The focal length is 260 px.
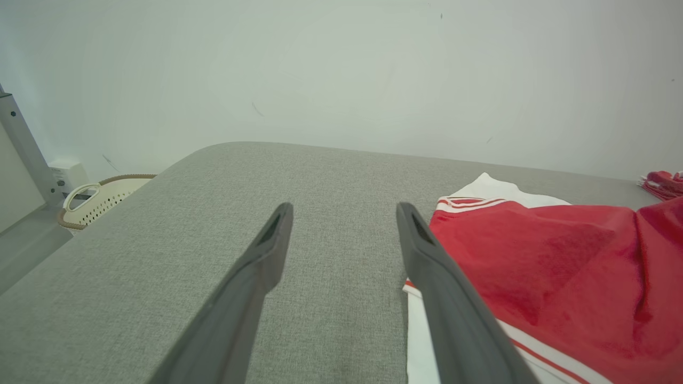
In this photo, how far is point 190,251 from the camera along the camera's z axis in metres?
0.23

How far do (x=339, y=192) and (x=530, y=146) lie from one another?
20.99 inches

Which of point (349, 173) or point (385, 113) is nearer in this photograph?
point (349, 173)

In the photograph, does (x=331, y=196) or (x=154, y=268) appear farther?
(x=331, y=196)

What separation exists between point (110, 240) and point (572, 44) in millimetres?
802

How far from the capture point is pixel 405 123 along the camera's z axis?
1.917ft

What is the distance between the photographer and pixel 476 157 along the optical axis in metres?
0.61

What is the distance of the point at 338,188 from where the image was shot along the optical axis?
318 mm

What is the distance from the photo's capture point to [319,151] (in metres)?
0.43

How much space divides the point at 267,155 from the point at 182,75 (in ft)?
1.15

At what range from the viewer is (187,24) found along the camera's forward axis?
525 mm

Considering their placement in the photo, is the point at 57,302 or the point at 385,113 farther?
the point at 385,113

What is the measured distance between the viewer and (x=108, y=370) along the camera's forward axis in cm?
14.5

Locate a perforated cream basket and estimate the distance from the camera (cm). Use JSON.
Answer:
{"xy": [102, 202], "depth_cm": 66.9}

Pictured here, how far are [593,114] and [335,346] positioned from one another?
2.385ft

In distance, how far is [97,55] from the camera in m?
0.56

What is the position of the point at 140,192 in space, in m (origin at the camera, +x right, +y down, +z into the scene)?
(-0.252, 0.010, 0.327)

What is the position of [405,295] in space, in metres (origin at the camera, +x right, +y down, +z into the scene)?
(0.052, 0.085, 0.199)
